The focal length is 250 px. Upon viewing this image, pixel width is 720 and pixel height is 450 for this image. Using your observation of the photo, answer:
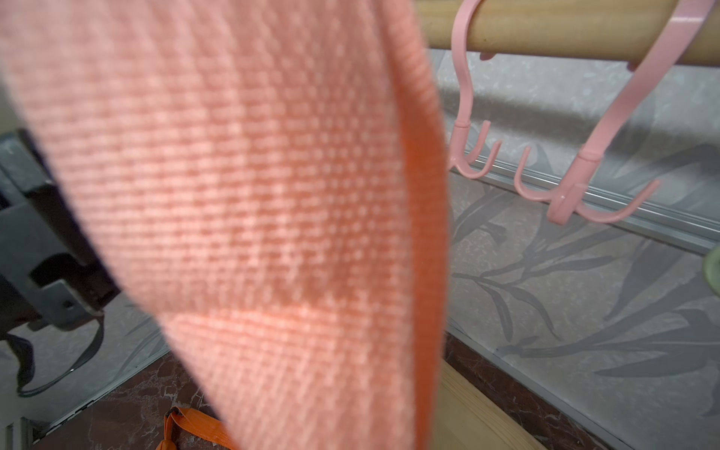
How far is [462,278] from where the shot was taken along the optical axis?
567mm

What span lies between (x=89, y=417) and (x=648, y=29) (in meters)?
0.84

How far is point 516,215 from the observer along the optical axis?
43.8 centimetres

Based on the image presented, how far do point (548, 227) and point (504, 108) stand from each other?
192 mm

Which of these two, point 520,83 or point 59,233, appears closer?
point 59,233

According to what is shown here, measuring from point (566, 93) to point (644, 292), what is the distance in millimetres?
289

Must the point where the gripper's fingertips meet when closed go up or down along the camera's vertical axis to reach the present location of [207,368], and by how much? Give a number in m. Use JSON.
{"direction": "up", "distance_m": 0.019}

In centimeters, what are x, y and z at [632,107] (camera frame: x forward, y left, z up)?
(12.7, -14.2, 5.6)

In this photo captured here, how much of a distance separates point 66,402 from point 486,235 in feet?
3.00

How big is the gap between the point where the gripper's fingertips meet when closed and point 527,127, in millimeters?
429

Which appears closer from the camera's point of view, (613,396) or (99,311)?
(99,311)

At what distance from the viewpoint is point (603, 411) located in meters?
0.47

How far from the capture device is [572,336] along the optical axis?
456 mm

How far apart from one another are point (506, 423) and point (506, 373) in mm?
593

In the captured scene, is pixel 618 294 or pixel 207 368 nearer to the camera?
pixel 207 368

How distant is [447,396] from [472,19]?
561mm

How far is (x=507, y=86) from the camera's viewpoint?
372 mm

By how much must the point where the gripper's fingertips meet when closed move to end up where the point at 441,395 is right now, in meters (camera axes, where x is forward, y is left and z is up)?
(0.403, -0.178, -0.259)

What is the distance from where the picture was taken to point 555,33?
13.4cm

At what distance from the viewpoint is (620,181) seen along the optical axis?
1.092ft

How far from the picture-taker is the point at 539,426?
0.07 m

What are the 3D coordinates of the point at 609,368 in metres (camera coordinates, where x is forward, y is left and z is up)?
(0.434, -0.445, -0.227)

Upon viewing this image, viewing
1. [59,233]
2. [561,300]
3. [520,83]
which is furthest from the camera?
[561,300]

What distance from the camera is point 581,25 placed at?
0.412 feet

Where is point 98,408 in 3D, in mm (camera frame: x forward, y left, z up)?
(490, 492, -330)

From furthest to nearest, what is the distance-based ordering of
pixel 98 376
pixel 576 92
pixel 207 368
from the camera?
1. pixel 98 376
2. pixel 576 92
3. pixel 207 368

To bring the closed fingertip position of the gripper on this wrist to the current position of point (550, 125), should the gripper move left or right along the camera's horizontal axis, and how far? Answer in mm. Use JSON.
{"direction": "right", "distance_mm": 282}
